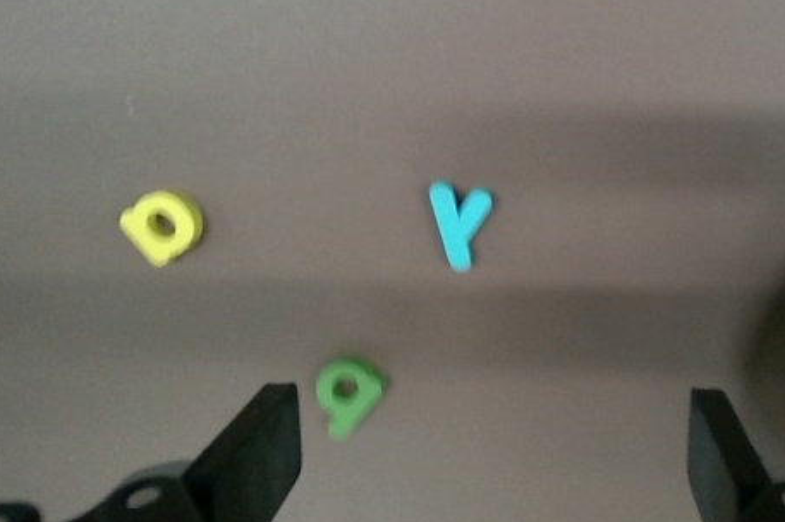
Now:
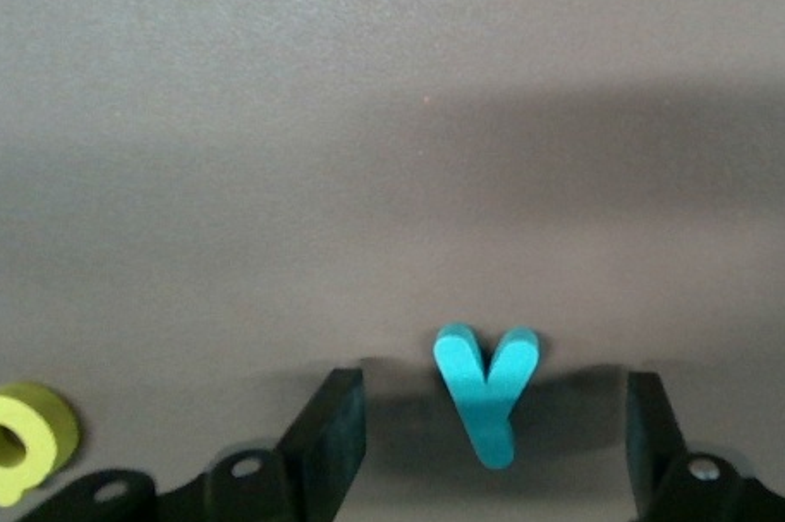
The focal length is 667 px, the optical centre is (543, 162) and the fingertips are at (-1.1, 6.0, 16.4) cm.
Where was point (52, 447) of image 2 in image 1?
[191, 231]
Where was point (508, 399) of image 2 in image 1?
[470, 228]
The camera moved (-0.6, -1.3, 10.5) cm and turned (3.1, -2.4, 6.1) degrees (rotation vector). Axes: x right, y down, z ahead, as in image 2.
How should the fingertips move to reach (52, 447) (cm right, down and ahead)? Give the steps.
Same point in image 1: (191, 231)
Lens distortion: small
Corrected for the turn = (191, 231) rotated by (-3.1, 2.4, -6.1) degrees = (234, 301)
Parallax in x = 234 − 52 = 182 px
Pixels from centre = 234 − 543 = -309 px
Depth = (focal length × move right − pixels from centre × move ahead) ÷ parallax = (667 × (-0.6) − (-309) × 10.5) ÷ 182 = (-400.2 − (-3244.5)) ÷ 182 = 2844.3 ÷ 182 = 15.6 cm
Right of the camera ≈ -11.6 cm
Down from the camera ≈ 6.8 cm
Offset = (right, down, depth) − fingertips = (-11.6, 6.8, 15.6) − (-1.1, 6.0, 16.4) = (-10.5, 0.8, -0.8) cm
If I closed now, would that point be between the fingertips? no
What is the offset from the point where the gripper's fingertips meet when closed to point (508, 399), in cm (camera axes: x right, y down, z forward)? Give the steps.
Same point in image 1: (470, 228)
Lens distortion: small
Corrected for the turn = (470, 228) rotated by (-3.1, 2.4, -6.1) degrees = (507, 270)
Parallax in y = 270 − 399 = -129 px
Pixels from centre = 270 − 162 = 108 px
Depth = (focal length × move down − pixels from centre × move ahead) ÷ parallax = (667 × (-1.3) − 108 × 10.5) ÷ (-129) = (-867.1 − 1134) ÷ (-129) = -2001.1 ÷ (-129) = 15.5 cm
Right of the camera = (x − centre x) × depth ÷ focal length = (508 − 543) × 15.5 ÷ 667 = -0.8 cm
Down from the camera = (y − centre y) × depth ÷ focal length = (399 − 162) × 15.5 ÷ 667 = 5.5 cm
Offset = (right, down, depth) − fingertips = (-0.8, 5.5, 15.5) − (-1.1, 6.0, 16.4) = (0.3, -0.5, -0.9) cm
If I closed now, would that point be between the fingertips? yes
